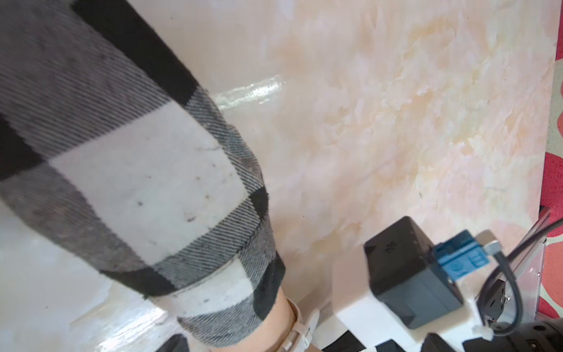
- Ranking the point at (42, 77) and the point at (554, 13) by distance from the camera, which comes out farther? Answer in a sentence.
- That's the point at (554, 13).
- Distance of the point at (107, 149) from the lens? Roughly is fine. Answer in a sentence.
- The camera is 8 cm from the point at (107, 149).
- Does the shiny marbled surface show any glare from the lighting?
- Yes, some bright reflections
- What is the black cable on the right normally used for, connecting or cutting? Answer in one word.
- Connecting
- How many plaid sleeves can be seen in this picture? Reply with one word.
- One
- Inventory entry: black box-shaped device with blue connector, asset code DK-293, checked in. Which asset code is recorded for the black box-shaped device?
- DK-293
